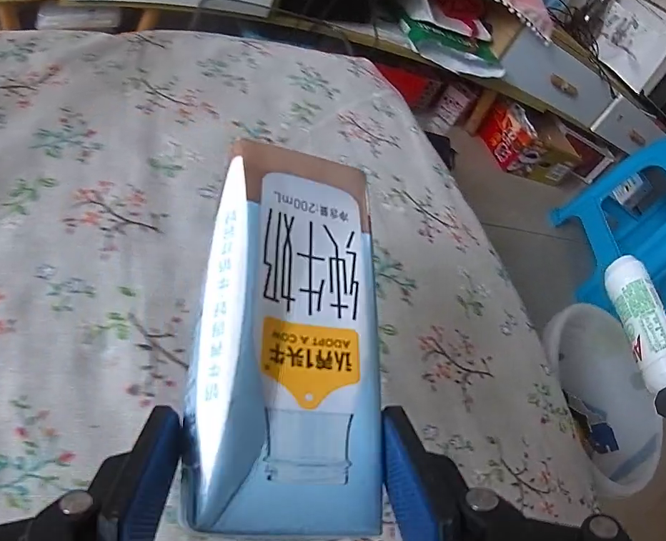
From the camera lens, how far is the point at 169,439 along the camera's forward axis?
0.304ft

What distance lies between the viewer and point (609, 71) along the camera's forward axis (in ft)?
3.548

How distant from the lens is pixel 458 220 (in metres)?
0.333

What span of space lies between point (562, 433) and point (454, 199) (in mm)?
197

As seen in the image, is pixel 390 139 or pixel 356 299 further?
pixel 390 139

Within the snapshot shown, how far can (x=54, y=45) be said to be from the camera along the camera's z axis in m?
0.270

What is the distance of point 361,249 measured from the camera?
0.137 m

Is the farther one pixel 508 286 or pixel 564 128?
pixel 564 128

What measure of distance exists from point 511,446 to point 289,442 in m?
0.192

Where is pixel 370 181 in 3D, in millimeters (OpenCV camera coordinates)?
(28, -64, 315)

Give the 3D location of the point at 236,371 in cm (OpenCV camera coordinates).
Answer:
(-2.2, 2.4, 9.9)

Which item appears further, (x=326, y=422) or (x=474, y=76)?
(x=474, y=76)

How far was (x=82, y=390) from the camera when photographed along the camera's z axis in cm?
16.0

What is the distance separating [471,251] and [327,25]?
2.089 feet

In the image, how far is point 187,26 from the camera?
683 mm

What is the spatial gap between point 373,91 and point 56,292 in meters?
0.331

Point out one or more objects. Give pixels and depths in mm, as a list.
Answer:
- bottle [643, 323]: 241 mm
- bin [579, 330]: 404 mm
- light blue milk carton [293, 351]: 109 mm

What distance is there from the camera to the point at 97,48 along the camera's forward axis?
285 mm
